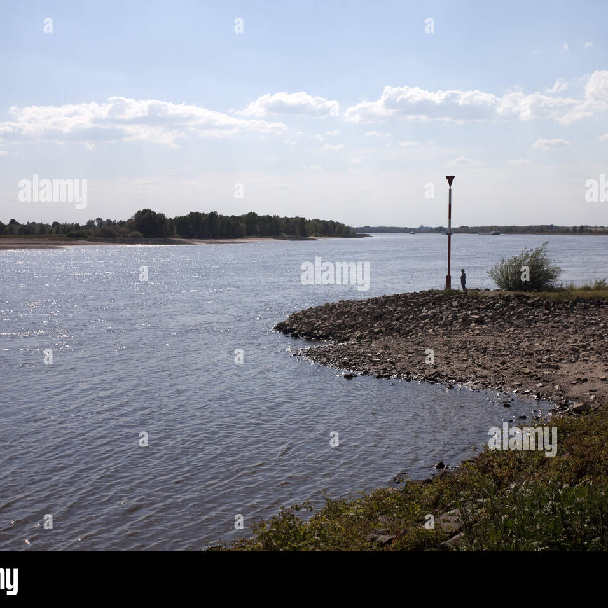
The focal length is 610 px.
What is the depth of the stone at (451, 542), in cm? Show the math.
Opposite edges: (439, 549), (465, 535)
Physical size ≈ 36.6 cm
Apparent size = √((465 − 439)² + (549 − 535)²) = 30 px
Distance = focal length × physical size / apparent size = 610 × 36.6 / 30 = 744.2 cm
